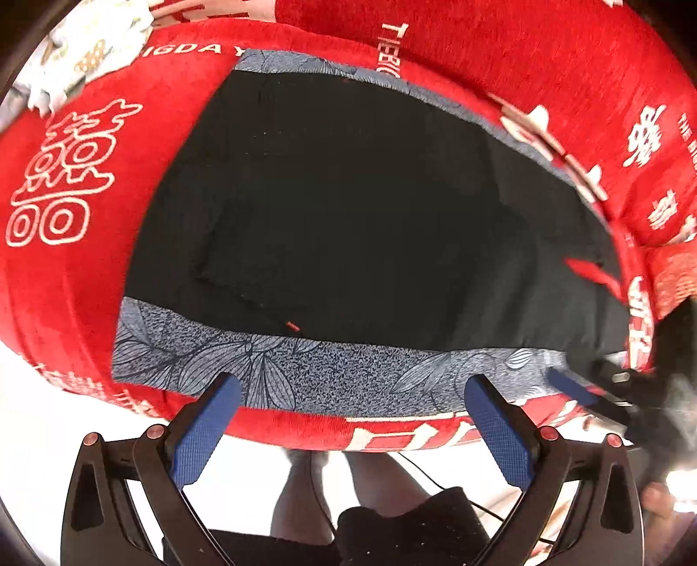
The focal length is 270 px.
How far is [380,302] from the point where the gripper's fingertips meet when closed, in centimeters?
7.2

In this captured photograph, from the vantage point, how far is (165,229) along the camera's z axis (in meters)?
0.16

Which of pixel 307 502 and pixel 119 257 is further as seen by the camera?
pixel 307 502

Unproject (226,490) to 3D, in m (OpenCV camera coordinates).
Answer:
(-0.380, 0.606, 0.608)

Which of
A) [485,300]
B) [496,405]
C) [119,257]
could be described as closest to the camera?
[496,405]

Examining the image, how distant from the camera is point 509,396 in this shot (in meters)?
0.23

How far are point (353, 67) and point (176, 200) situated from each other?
0.832ft

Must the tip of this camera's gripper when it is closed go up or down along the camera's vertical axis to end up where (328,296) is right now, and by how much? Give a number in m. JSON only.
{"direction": "up", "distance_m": 0.034}

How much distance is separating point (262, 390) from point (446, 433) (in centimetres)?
17.6

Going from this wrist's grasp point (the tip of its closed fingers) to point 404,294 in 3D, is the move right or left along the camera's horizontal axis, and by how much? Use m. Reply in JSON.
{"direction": "right", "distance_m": 0.041}

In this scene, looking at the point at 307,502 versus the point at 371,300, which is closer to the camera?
the point at 371,300

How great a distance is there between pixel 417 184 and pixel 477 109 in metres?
0.23

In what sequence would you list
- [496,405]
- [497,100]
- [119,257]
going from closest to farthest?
[496,405] < [119,257] < [497,100]

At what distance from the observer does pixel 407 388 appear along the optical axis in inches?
7.78

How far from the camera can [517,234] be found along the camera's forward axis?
0.773 feet

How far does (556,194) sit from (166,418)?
0.55 metres

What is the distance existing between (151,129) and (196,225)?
0.432ft

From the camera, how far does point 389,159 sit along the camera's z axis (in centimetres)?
21.7

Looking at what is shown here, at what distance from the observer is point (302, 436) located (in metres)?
0.21

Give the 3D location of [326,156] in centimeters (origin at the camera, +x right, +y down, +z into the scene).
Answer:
(-1.9, -11.6, 20.3)

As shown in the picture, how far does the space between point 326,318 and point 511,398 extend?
0.21 meters

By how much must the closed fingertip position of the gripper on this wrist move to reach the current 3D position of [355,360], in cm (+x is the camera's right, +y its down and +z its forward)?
(0.4, 1.1, 5.5)

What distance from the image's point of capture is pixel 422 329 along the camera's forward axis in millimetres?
197

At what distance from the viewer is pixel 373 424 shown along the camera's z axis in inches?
8.09

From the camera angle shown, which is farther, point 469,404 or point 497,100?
point 497,100

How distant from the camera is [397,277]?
0.647 ft

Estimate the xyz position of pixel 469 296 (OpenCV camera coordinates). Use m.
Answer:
(0.100, 0.001, 0.208)
